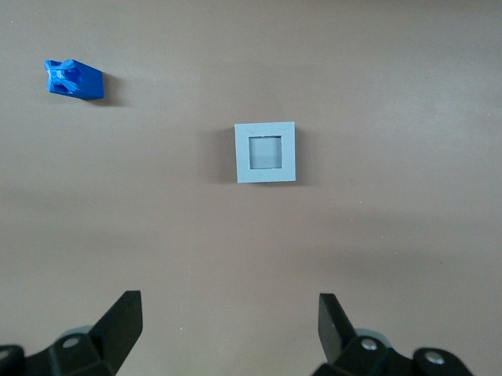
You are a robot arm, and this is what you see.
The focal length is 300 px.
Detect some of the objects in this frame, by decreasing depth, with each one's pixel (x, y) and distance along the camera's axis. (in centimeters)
- blue plastic block: [265, 152]; 46.3 cm
- blue plastic block: [70, 77]; 44.1 cm

